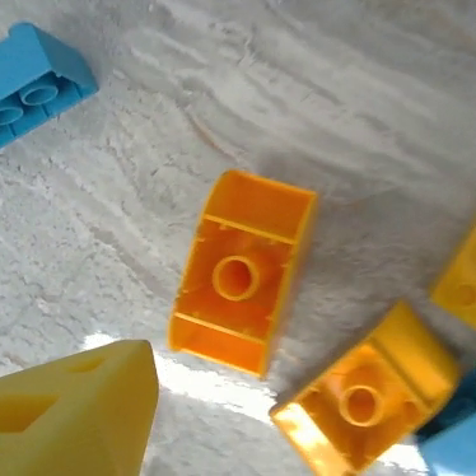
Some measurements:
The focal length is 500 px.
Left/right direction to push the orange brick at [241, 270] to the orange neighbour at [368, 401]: right.
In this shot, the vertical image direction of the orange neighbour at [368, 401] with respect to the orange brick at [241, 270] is down.
